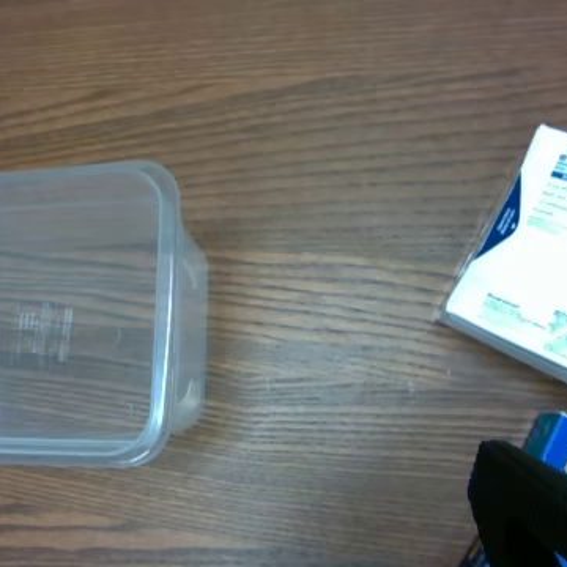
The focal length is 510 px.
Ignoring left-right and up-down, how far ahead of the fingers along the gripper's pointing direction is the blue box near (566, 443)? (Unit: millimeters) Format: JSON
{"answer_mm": 106}
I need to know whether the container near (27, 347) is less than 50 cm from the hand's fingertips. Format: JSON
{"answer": true}
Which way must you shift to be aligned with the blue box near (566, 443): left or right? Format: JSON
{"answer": "right"}
